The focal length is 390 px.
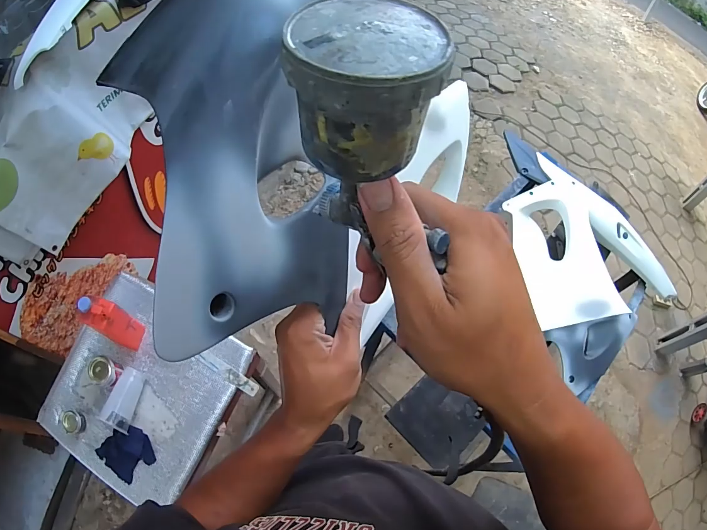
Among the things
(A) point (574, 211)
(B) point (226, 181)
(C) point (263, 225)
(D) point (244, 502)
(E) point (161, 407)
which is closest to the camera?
(B) point (226, 181)

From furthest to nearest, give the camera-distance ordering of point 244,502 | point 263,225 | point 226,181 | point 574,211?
point 574,211
point 244,502
point 263,225
point 226,181

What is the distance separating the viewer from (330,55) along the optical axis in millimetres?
113

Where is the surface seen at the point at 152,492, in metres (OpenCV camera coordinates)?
(-0.478, 0.520, 0.701)

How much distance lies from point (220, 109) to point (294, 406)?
0.28 metres

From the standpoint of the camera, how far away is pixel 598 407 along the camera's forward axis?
5.151 ft

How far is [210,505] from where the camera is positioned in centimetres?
34.2

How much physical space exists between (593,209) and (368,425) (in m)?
1.18

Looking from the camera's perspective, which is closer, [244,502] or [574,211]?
[244,502]

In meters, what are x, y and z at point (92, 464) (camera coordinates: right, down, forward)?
(-0.657, 0.476, 0.704)

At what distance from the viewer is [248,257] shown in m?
0.28

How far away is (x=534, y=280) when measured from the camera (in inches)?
36.68

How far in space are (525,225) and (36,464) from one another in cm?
204.9

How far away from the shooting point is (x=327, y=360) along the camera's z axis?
35.9cm

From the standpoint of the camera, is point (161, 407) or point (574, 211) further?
point (574, 211)

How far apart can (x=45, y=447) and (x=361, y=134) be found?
1780 millimetres

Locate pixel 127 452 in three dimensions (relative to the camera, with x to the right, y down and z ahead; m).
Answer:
(-0.543, 0.431, 0.725)

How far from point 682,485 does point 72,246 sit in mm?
2903

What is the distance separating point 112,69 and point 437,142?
15.73 inches

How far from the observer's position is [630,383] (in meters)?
1.59

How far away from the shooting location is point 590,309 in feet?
2.89

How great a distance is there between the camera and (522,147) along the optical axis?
1156 millimetres

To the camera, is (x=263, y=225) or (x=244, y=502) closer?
(x=263, y=225)
